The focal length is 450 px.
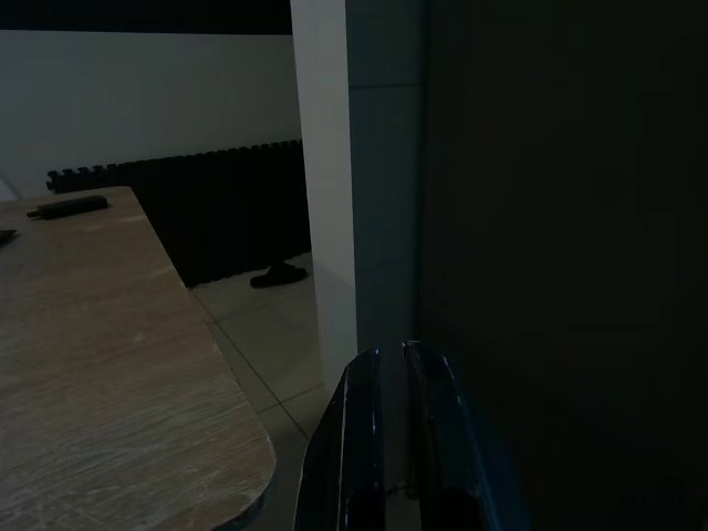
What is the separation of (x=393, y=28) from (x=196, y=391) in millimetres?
578

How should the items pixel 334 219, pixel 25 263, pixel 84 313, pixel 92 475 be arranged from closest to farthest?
pixel 92 475, pixel 84 313, pixel 25 263, pixel 334 219

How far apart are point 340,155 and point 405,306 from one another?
1.028 ft

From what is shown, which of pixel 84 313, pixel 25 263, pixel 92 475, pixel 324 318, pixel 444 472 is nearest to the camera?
pixel 444 472

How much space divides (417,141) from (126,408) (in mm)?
600

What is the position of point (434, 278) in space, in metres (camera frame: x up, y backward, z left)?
(-0.030, -0.771, -0.137)

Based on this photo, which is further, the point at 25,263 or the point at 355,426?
the point at 25,263

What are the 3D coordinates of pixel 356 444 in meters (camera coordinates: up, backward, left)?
(-0.030, -0.073, 0.000)

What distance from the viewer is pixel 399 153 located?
27.85 inches

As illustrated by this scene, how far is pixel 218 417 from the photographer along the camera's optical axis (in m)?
0.22

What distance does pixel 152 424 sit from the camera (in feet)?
0.72

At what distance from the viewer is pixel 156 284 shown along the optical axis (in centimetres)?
37.3

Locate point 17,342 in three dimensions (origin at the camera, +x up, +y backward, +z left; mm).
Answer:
(-55, -296, 228)

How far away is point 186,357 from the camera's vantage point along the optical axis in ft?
0.90

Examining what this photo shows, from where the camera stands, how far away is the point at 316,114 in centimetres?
70.3

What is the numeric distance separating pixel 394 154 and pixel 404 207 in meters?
0.10

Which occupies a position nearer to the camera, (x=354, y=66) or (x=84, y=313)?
(x=84, y=313)

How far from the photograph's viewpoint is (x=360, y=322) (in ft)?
2.57

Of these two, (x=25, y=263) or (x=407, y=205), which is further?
(x=407, y=205)

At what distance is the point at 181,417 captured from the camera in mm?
224

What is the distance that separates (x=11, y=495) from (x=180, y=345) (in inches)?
4.51

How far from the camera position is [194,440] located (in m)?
0.21

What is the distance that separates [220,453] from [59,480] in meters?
0.07
